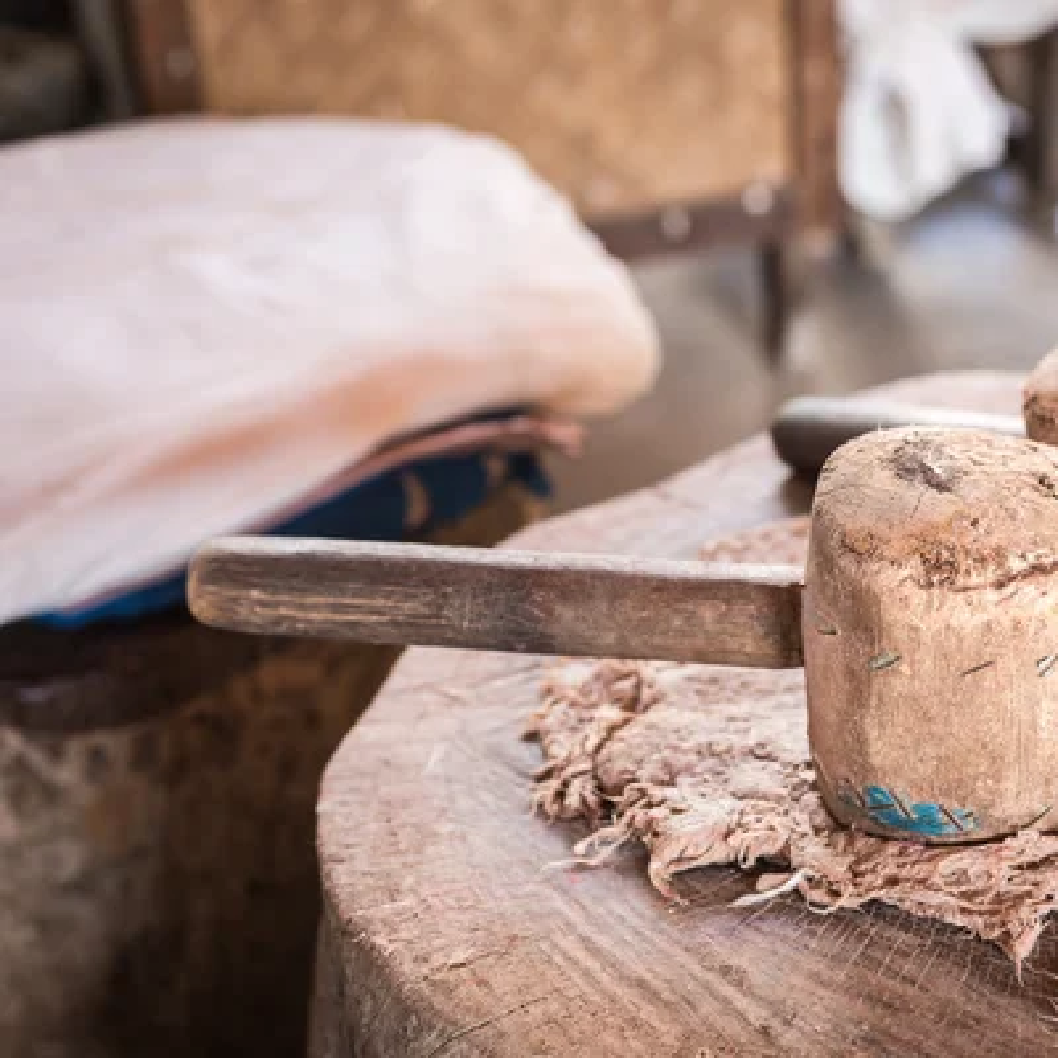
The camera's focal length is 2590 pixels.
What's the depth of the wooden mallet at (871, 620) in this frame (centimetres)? around 96.8 centimetres
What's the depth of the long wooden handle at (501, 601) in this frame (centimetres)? around 104.8 centimetres
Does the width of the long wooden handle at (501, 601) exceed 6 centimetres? no
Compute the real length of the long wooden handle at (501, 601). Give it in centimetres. around 24.7 centimetres
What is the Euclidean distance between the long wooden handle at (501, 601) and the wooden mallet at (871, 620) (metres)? around 0.168 metres
